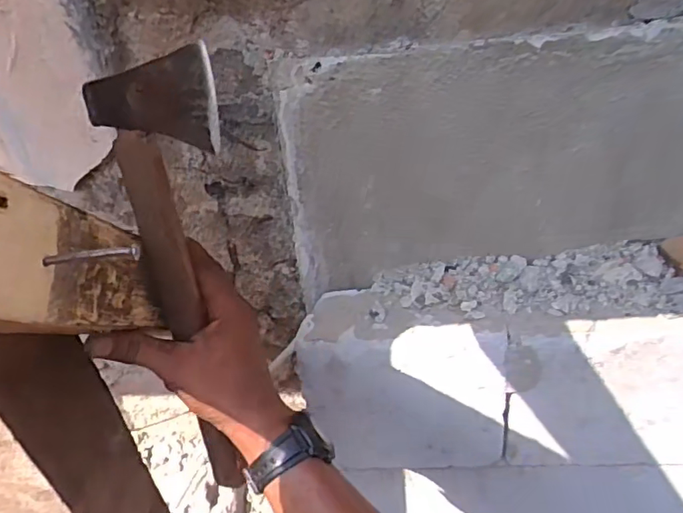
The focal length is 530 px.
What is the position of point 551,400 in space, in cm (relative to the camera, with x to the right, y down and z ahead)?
(21.0, 14.3, 53.1)

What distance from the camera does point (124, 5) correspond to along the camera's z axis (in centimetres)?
46.1

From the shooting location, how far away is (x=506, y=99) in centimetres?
47.2

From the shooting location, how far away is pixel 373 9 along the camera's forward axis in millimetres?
449

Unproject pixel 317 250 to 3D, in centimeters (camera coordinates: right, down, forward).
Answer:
(-2.6, -0.6, 57.5)

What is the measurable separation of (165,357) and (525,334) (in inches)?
12.56

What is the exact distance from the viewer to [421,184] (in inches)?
20.71

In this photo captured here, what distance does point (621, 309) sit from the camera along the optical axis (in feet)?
1.617

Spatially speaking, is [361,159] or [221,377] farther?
[361,159]

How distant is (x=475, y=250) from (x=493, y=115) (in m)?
0.141

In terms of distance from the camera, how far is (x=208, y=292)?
38.9 centimetres

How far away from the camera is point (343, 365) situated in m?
0.522

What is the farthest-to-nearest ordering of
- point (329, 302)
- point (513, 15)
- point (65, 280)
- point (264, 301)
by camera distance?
point (264, 301) > point (329, 302) > point (513, 15) > point (65, 280)

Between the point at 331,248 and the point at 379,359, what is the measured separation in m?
0.132

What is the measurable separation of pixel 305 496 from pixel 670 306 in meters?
0.371

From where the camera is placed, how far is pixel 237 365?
380 millimetres

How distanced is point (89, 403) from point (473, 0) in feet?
1.418

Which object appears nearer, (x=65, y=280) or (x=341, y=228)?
(x=65, y=280)

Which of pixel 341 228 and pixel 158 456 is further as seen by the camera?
pixel 158 456

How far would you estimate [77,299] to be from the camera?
28.8 cm

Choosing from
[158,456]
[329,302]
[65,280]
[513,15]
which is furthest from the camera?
[158,456]

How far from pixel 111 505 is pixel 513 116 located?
0.459 metres

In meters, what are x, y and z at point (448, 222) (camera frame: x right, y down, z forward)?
(0.109, -0.034, 0.544)
